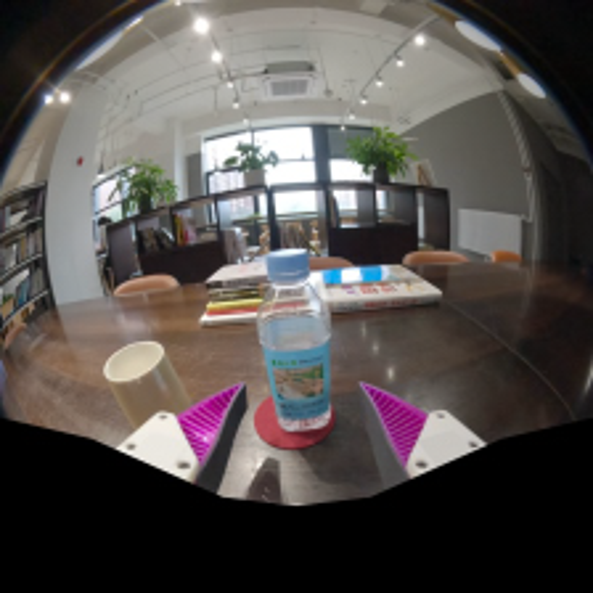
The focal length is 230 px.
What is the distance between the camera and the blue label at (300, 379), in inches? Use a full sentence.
The depth of the blue label at (300, 379) is 7.1 in.
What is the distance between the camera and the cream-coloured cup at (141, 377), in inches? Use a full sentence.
The depth of the cream-coloured cup at (141, 377) is 6.6 in.
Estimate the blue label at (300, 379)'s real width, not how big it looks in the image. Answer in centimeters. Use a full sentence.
The blue label at (300, 379) is approximately 5.0 cm in width.
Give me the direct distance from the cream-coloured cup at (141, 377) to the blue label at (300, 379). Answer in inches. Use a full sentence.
The 3D distance between the cream-coloured cup at (141, 377) and the blue label at (300, 379) comes to 5.8 in.
